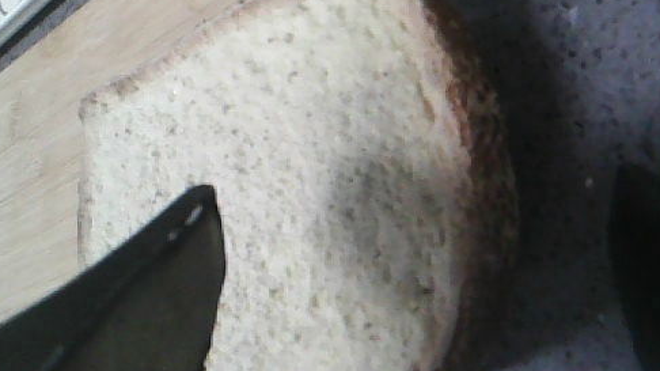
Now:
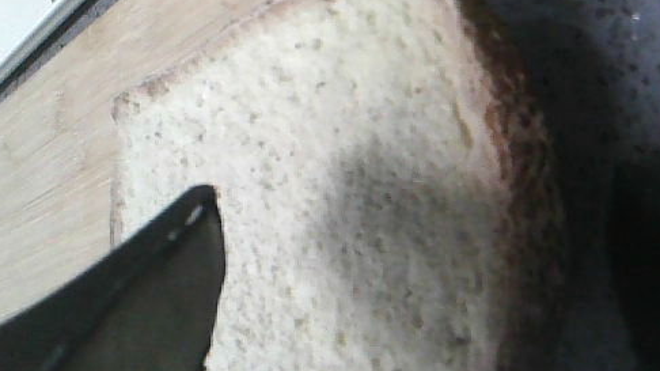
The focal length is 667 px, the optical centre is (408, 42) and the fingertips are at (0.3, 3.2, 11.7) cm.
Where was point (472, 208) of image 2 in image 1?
[435, 173]
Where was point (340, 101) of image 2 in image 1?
[312, 87]
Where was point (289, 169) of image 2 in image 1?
[263, 153]
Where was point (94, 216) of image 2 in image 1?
[55, 219]
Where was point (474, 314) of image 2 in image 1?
[438, 265]
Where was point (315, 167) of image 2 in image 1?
[288, 149]
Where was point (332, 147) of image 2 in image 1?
[304, 130]
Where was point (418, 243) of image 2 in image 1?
[387, 208]
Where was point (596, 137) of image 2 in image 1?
[541, 116]
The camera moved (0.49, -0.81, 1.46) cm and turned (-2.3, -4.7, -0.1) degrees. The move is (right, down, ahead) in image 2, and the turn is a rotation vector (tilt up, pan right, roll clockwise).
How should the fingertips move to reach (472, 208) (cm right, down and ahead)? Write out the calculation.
Same point in image 1: (435, 173)
Lens distortion: small
Corrected for the turn = (435, 173) rotated by (2.3, 4.7, 0.1) degrees = (490, 146)
Parallax in y = 146 − 208 = -62 px
Pixels from centre = 146 − 42 = 104 px
Depth = (focal length × move down − pixels from centre × move ahead) ÷ parallax = (667 × (-0.81) − 104 × 1.46) ÷ (-62) = (-540.27 − 151.84) ÷ (-62) = -692.11 ÷ (-62) = 11.2 cm
Right of the camera = (x − centre x) × depth ÷ focal length = (472 − 408) × 11.2 ÷ 667 = 1.1 cm
Down from the camera = (y − centre y) × depth ÷ focal length = (208 − 42) × 11.2 ÷ 667 = 2.8 cm
Offset = (right, down, depth) − fingertips = (1.1, 2.8, 11.2) − (0.3, 3.2, 11.7) = (0.8, -0.4, -0.5) cm
If I closed now, would that point be between the fingertips? yes
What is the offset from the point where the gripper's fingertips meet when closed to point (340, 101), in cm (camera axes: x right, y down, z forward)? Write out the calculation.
Same point in image 1: (312, 87)
Lens distortion: small
Corrected for the turn = (312, 87) rotated by (2.3, 4.7, 0.1) degrees = (367, 60)
Parallax in y = 60 − 101 = -41 px
Pixels from centre = 60 − 42 = 18 px
Depth = (focal length × move down − pixels from centre × move ahead) ÷ parallax = (667 × (-0.81) − 18 × 1.46) ÷ (-41) = (-540.27 − 26.28) ÷ (-41) = -566.55 ÷ (-41) = 13.8 cm
Right of the camera = (x − centre x) × depth ÷ focal length = (340 − 408) × 13.8 ÷ 667 = -1.4 cm
Down from the camera = (y − centre y) × depth ÷ focal length = (101 − 42) × 13.8 ÷ 667 = 1.2 cm
Offset = (right, down, depth) − fingertips = (-1.4, 1.2, 13.8) − (0.3, 3.2, 11.7) = (-1.7, -2.0, 2.1) cm
If I closed now, would that point be between the fingertips? no
